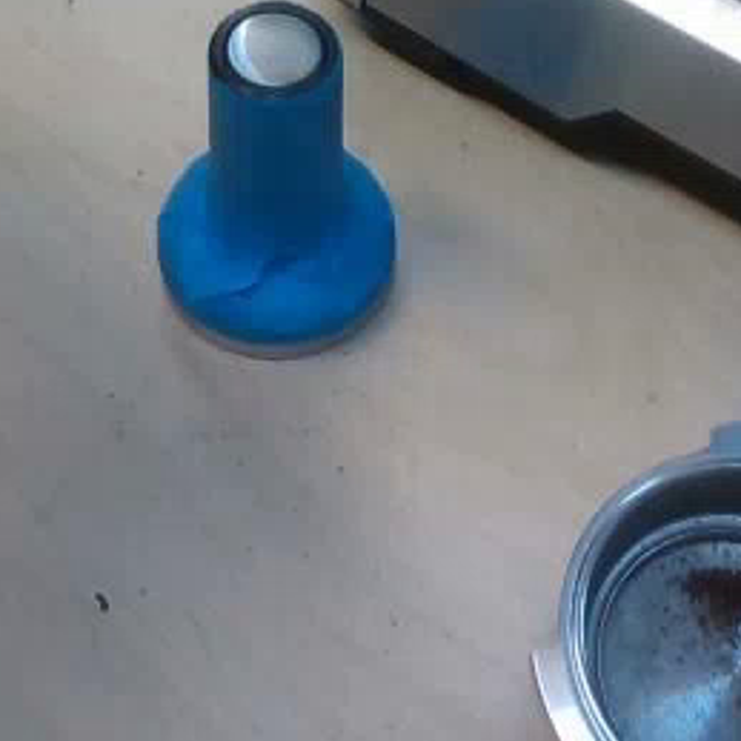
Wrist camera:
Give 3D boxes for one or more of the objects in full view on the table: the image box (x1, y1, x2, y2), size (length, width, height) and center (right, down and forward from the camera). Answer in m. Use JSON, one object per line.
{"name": "blue coffee tamper", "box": [157, 3, 395, 358], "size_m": [0.048, 0.037, 0.071], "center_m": [-0.019, -0.033, 0.344]}

